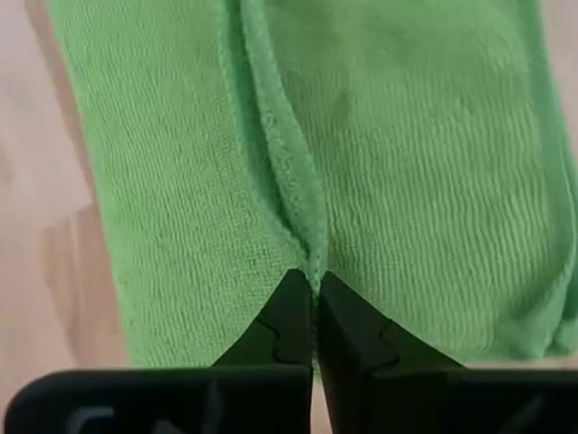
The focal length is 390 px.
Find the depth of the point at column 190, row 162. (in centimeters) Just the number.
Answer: 15.5
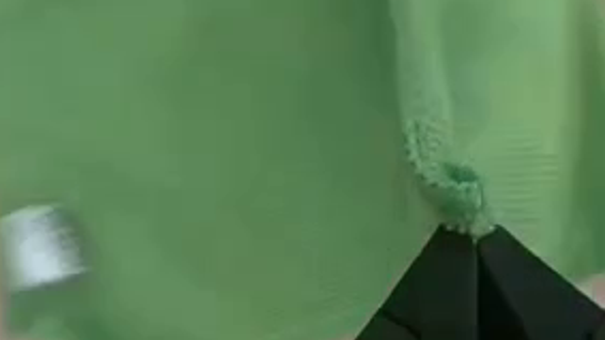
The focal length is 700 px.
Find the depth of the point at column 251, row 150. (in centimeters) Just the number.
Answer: 21.7
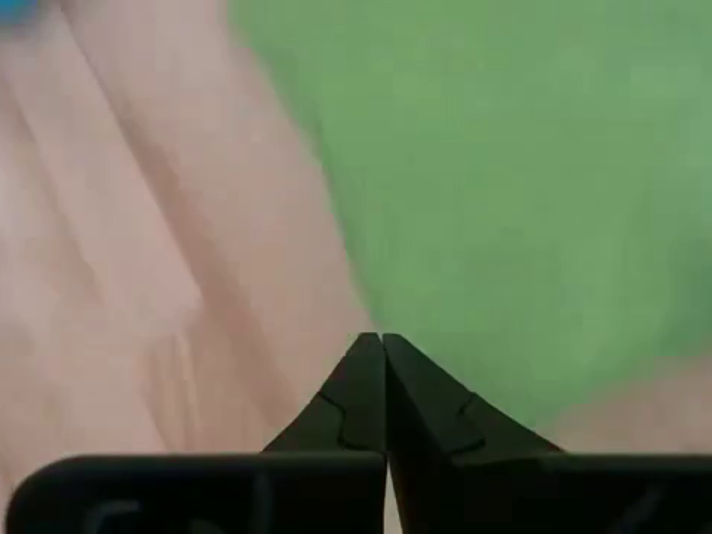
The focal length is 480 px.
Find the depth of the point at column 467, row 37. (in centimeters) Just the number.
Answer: 17.4
